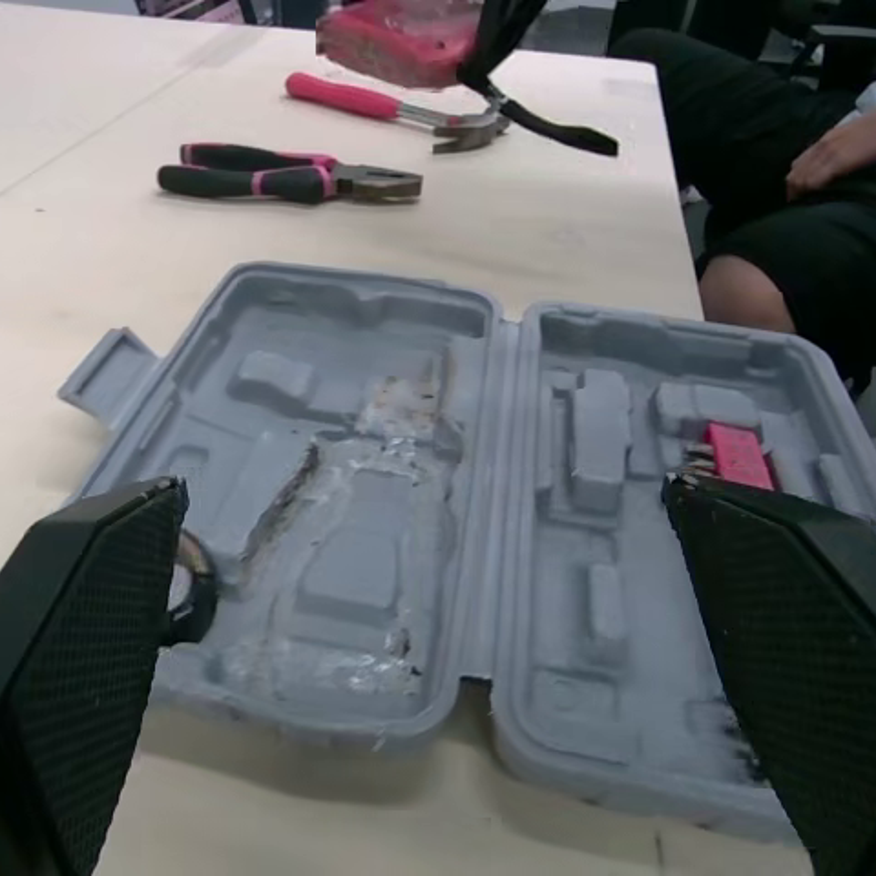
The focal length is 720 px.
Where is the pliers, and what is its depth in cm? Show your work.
Position in the image: (285, 179)
Opposite edges: (159, 168), (420, 183)
Apparent size = √((420 − 159)² + (183 − 168)²) = 261 px
Physical size ≈ 15.2 cm
Distance = focal length × physical size / apparent size = 720 × 15.2 / 261 = 41.9 cm
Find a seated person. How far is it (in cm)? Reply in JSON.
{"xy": [813, 163], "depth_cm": 87.4}
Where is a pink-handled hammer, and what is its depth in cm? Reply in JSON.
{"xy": [375, 106], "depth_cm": 52.6}
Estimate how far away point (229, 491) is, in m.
0.226
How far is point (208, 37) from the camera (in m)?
0.697
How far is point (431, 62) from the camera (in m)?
0.260
